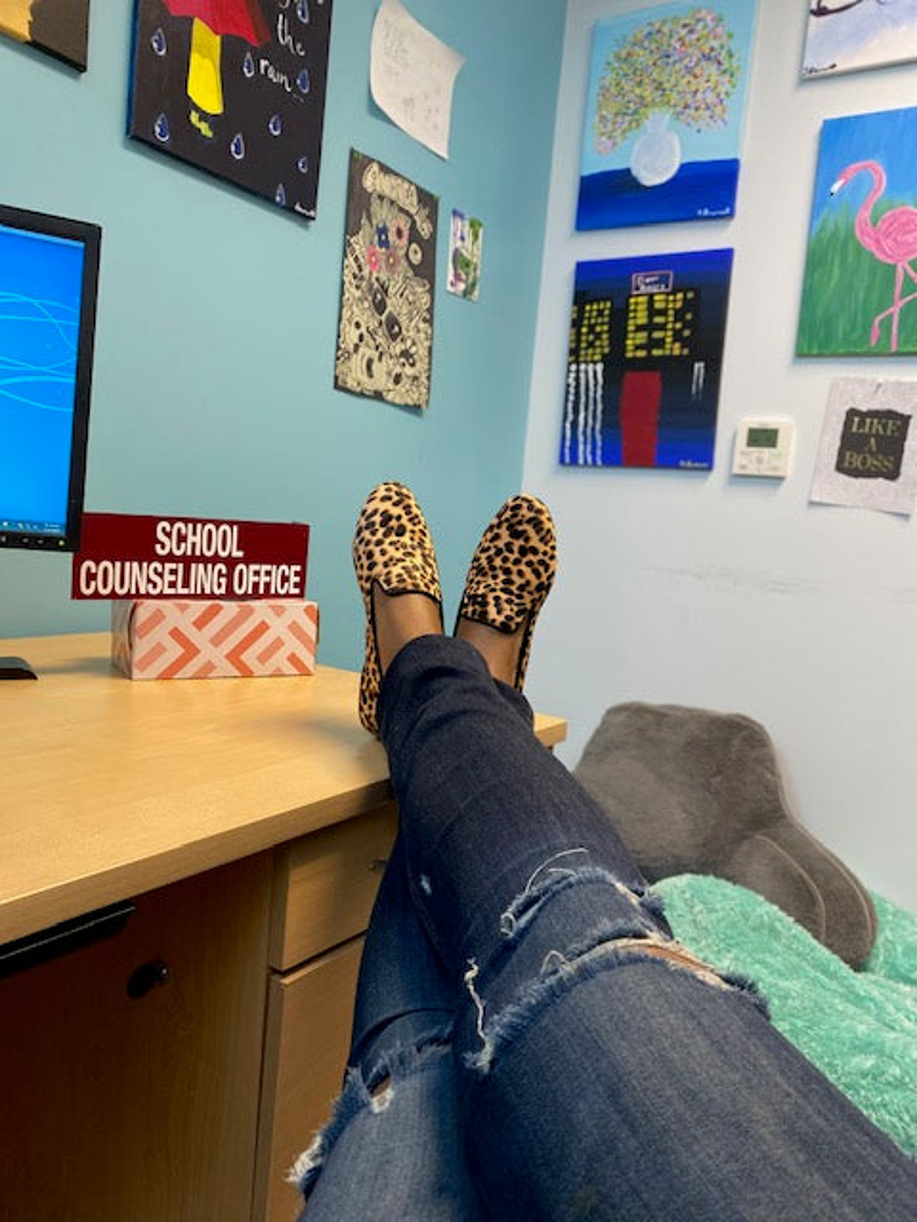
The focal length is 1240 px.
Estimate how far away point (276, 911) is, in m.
1.03
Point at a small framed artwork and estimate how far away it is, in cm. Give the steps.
Pixel: (646, 361)
Edges: (623, 464), (669, 254)
Size in the image = √((669 − 623)² + (464 − 254)²) = 215 px
Real size ≈ 37.2 cm
Depth = focal length × real size / size in the image = 1240 × 37.2 / 215 = 214.5 cm
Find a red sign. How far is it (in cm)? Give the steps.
Pixel: (190, 558)
Edges: (73, 558), (306, 560)
Size in the image = √((306 − 73)² + (560 − 558)²) = 233 px
Real size ≈ 24.6 cm
Depth = focal length × real size / size in the image = 1240 × 24.6 / 233 = 130.9 cm
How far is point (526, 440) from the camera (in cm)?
230.9
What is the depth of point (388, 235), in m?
1.88
